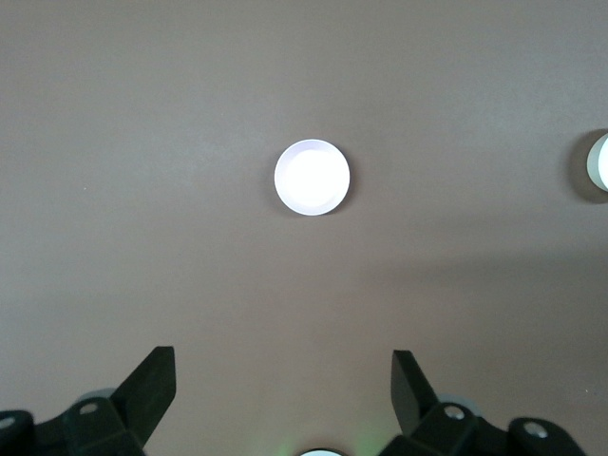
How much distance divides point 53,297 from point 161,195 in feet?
0.974

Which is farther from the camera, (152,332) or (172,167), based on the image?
(152,332)

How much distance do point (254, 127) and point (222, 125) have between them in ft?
0.178

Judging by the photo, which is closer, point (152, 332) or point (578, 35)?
point (578, 35)

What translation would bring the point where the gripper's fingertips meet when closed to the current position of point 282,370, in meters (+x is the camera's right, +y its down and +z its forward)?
(-0.035, 0.194, 0.513)

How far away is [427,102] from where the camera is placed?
59.5 centimetres

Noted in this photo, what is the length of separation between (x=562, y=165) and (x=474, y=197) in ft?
0.480

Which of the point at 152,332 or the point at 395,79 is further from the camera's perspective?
the point at 152,332

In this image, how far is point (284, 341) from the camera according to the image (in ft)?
2.194

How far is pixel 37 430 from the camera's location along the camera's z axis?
10.1cm

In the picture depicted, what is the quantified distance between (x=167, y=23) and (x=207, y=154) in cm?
22.4

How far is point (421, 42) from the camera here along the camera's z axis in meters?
0.583

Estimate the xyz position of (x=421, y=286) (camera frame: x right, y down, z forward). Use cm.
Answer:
(19.8, 9.4, 63.6)

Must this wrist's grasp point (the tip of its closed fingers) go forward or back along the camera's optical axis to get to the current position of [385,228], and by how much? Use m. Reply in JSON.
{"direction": "forward", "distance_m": 0.464}

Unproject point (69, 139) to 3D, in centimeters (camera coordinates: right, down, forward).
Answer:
(-42.1, -16.5, 64.8)

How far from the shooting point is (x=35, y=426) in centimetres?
10.3

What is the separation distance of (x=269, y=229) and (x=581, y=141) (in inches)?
20.81

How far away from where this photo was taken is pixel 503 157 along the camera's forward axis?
1.960ft

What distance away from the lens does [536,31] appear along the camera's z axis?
0.568 meters

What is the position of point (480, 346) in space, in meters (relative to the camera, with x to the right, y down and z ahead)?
(0.304, 0.200, 0.642)

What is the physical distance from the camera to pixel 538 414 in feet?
2.127

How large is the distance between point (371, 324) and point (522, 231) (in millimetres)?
299

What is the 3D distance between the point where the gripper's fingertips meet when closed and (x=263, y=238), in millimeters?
490

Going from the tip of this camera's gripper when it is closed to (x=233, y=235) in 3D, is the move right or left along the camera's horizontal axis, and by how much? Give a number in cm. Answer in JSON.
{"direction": "left", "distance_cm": 12.0}

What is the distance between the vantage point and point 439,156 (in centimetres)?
60.5
